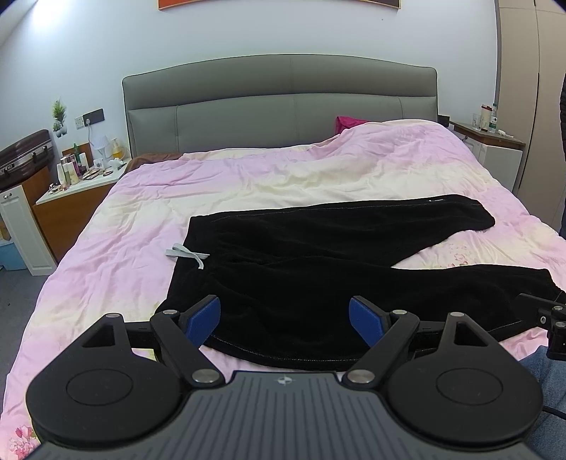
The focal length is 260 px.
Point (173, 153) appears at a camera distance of 1.108 m.
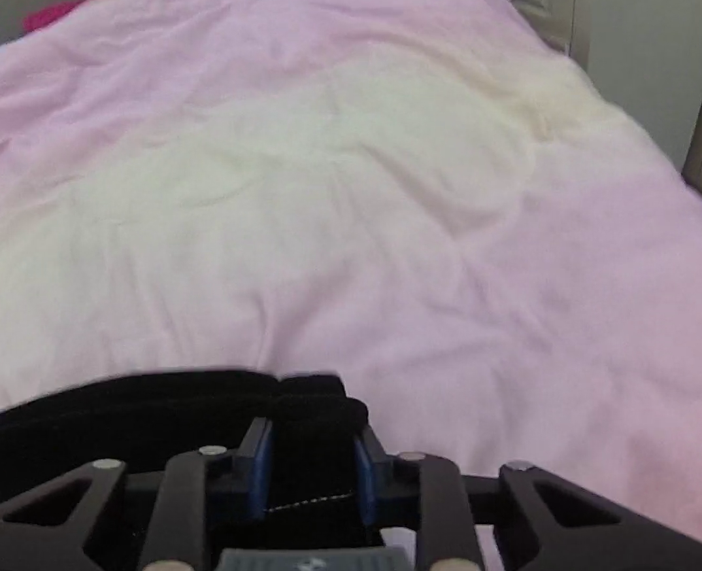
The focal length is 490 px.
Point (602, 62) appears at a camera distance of 0.828 m.
